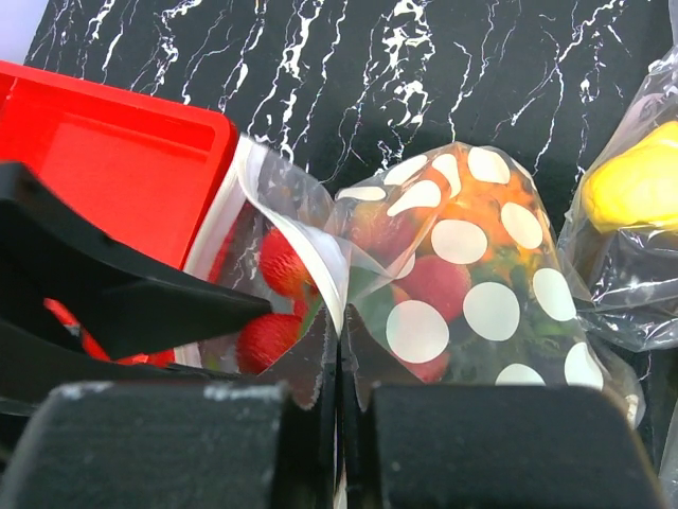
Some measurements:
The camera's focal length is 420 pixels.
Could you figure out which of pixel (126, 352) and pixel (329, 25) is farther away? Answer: Pixel (329, 25).
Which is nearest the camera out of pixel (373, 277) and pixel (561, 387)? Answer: Pixel (561, 387).
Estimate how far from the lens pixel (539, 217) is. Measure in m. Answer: About 0.237 m.
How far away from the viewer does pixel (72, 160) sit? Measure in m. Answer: About 0.489 m.
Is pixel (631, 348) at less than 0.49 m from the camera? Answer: Yes.
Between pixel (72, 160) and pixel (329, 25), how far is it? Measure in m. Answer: About 0.340 m.
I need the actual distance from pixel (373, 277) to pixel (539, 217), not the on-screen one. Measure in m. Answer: About 0.114 m.
